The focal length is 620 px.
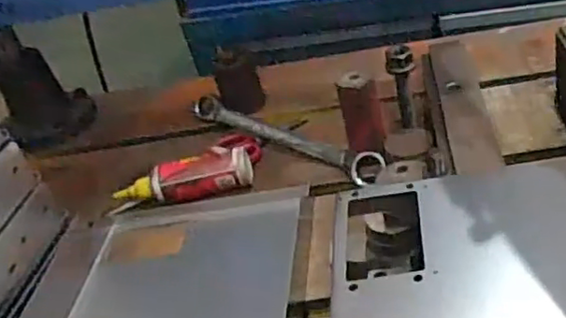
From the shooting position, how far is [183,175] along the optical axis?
26.02 inches

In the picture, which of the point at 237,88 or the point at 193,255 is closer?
the point at 193,255

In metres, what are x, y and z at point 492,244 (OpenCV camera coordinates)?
(0.120, 0.050, 0.344)

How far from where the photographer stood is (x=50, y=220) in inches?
22.82

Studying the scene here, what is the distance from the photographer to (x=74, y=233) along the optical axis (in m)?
0.605

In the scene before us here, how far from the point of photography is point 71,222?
0.605 m

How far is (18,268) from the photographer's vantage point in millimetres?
544

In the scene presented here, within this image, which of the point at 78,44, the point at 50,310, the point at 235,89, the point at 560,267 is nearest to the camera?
the point at 560,267

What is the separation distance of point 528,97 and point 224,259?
0.365 meters

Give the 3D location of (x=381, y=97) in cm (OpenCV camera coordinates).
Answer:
(10.0, -6.2, 62.4)

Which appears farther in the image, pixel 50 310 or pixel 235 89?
pixel 235 89

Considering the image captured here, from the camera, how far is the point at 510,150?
0.593 metres

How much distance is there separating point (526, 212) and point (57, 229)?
1.332ft

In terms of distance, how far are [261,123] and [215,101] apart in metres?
0.091

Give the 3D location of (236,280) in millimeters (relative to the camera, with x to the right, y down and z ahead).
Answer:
(-37, 105, 565)

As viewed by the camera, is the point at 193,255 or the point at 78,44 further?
the point at 78,44

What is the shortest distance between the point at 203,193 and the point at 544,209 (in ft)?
1.227

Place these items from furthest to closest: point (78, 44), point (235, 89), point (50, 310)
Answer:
1. point (78, 44)
2. point (235, 89)
3. point (50, 310)

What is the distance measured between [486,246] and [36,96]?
66.3 cm

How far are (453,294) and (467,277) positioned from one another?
0.045ft

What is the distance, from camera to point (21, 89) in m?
0.837

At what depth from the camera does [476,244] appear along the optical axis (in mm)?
347

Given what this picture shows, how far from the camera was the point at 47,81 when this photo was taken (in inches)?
33.87
